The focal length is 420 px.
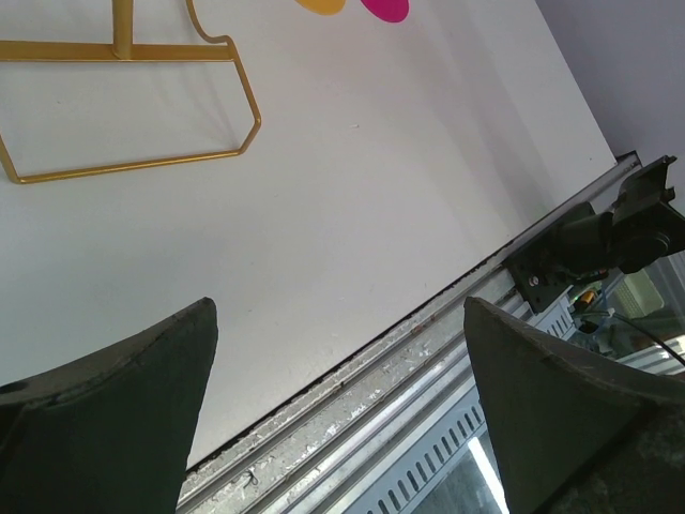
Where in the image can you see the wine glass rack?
(108, 50)

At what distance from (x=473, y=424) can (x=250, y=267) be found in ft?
0.81

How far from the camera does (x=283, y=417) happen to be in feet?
0.98

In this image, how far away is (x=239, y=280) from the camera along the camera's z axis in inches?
12.05

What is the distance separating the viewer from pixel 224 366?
28.6 cm

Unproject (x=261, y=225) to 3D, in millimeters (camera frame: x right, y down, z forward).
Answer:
(-66, -25, 325)

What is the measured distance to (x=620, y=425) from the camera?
2.58 inches

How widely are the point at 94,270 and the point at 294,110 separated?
0.680 ft

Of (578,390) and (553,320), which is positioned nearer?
(578,390)

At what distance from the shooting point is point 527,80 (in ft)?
1.87

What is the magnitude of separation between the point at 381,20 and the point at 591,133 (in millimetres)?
383

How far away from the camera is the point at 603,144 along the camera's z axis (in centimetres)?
63.7

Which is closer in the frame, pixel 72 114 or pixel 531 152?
pixel 72 114

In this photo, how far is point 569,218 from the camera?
1.723 feet

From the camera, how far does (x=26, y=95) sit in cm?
26.5

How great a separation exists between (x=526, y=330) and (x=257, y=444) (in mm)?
233

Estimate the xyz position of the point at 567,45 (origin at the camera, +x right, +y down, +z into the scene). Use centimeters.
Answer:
(36.6, -35.0, 68.0)

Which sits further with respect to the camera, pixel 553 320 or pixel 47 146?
pixel 553 320
